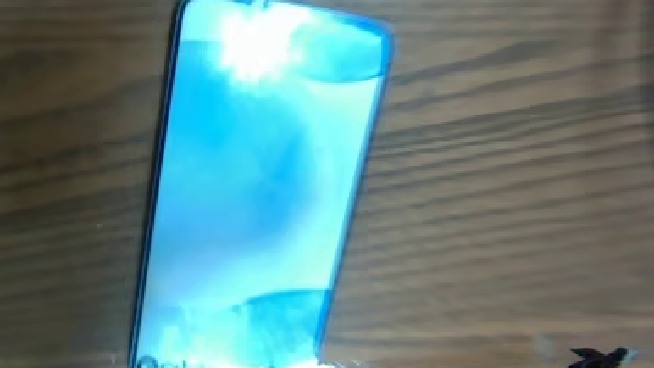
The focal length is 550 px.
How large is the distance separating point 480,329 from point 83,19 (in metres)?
0.20

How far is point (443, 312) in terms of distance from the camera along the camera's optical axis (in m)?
0.24

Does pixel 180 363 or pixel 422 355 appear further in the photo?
pixel 422 355

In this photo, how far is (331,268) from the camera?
21.5 centimetres

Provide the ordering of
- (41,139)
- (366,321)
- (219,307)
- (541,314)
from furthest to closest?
(541,314), (366,321), (219,307), (41,139)

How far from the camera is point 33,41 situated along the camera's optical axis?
17.4 cm

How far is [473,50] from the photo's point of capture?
213mm

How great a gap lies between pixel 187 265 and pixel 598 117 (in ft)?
0.57

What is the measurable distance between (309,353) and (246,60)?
0.390ft

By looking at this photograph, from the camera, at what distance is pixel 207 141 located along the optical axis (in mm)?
189

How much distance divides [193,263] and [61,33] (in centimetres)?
9.2

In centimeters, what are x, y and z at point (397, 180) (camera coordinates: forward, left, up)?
(22.1, -2.7, 0.1)

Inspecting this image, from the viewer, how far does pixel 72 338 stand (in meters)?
0.21

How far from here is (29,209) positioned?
0.19 m

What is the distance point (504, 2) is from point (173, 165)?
133mm

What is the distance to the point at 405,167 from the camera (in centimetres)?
22.0

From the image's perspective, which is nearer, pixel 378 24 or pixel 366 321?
pixel 378 24

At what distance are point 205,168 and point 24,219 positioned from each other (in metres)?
0.07

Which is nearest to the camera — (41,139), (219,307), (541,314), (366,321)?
(41,139)

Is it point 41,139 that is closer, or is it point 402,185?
point 41,139

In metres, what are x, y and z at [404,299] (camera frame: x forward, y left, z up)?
(0.237, -0.032, -0.049)

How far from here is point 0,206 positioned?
0.19m

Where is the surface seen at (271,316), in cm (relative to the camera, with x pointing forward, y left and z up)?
(21.5, 2.2, -5.2)
